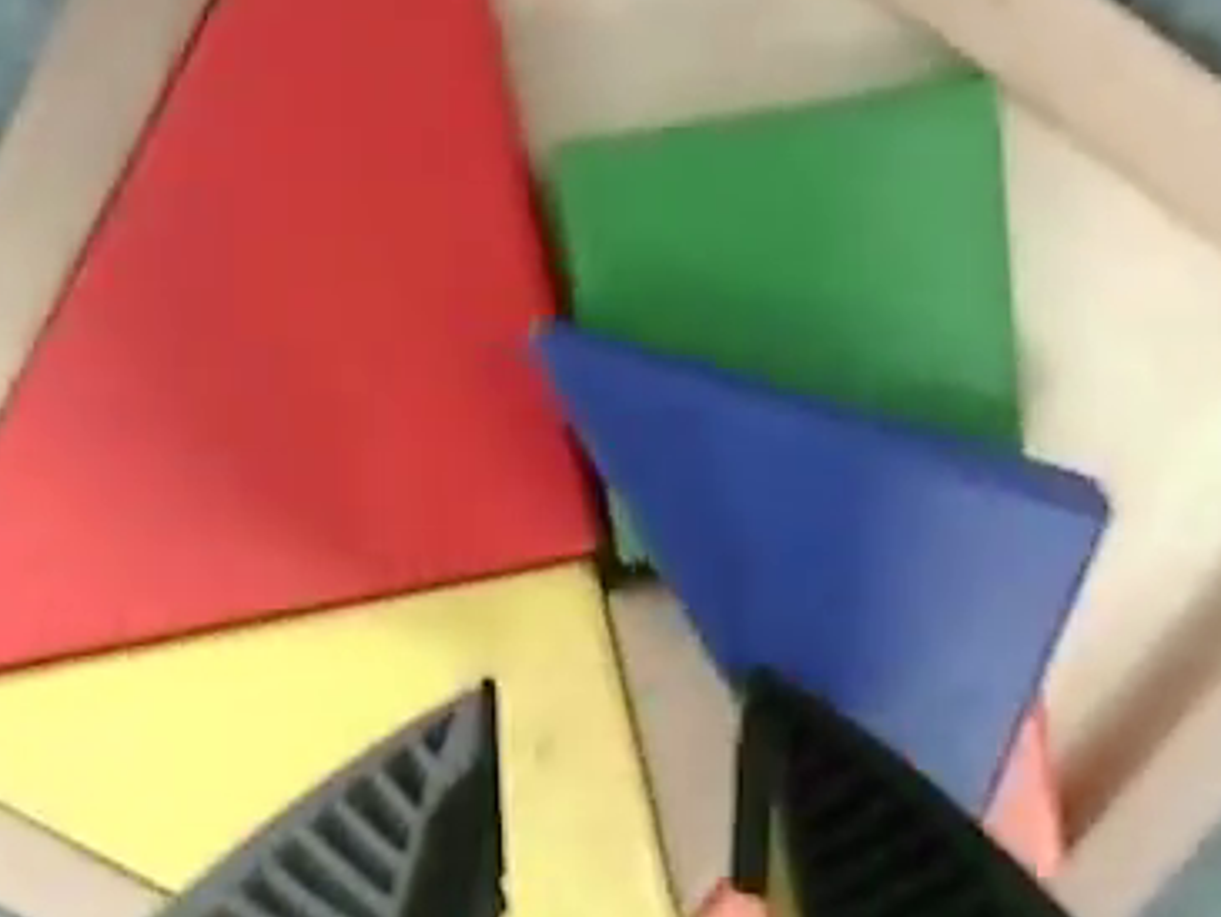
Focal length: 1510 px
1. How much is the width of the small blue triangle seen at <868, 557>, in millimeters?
24mm.
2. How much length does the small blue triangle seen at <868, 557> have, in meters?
0.040m.
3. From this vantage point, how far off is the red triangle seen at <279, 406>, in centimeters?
12.7cm.
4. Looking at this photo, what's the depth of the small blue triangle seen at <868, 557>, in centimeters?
12.3cm.
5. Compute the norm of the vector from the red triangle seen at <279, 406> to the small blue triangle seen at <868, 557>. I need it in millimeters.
51mm.
